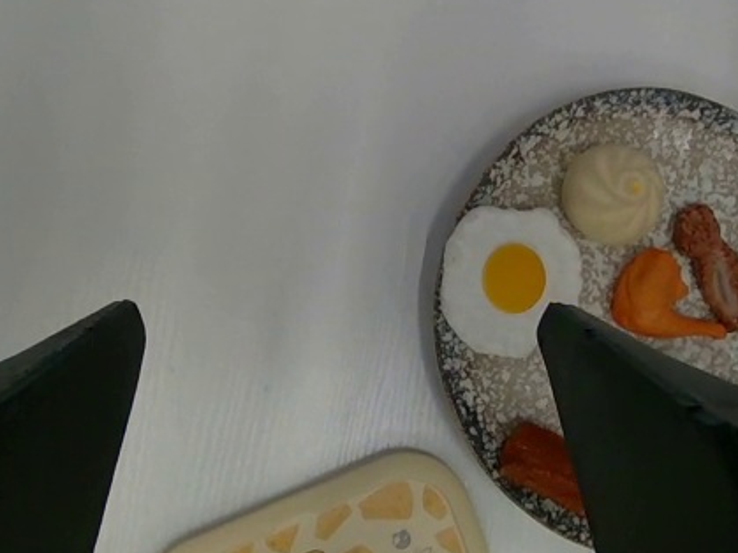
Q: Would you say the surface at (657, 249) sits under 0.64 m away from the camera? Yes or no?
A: yes
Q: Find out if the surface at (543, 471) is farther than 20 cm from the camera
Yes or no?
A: yes
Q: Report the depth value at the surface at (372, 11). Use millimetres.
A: 402 mm or so.
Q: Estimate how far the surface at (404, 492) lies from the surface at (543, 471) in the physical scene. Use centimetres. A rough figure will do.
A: It's about 8 cm.
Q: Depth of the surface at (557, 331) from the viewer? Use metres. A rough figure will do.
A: Estimated at 0.15 m.
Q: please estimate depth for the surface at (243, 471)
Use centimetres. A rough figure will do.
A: Approximately 38 cm.
